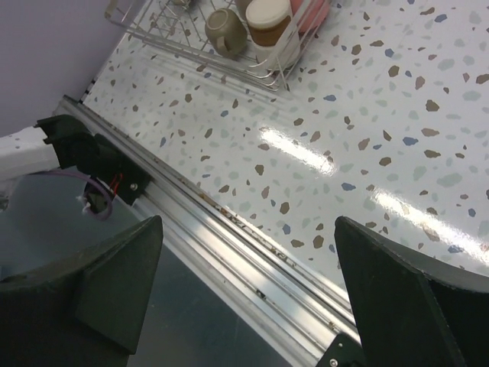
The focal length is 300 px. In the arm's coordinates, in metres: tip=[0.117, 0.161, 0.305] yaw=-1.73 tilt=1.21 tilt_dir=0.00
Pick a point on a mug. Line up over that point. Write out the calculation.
Mug: pixel (226, 34)
Going straight down, the gripper lands at: (336, 260)
Error right in the picture ≈ -0.133 m
Error up in the picture ≈ 0.360 m
Picture right, in the arm's axes = (cos(yaw), sin(yaw)) = (cos(-1.73), sin(-1.73)) = (-0.159, -0.987)
Picture up, in the arm's axes = (-sin(yaw), cos(yaw)) = (0.987, -0.159)
Move = error right × picture right + error up × picture up = -0.133 × (-0.159, -0.987) + 0.360 × (0.987, -0.159) = (0.376, 0.074) m
New position = tip + move = (0.117, 0.161) + (0.376, 0.074) = (0.493, 0.235) m
Distance to move = √(0.376² + 0.074²) = 0.383 m
Already lined up (within 0.02 m)? 0.383 ≥ 0.02, so no
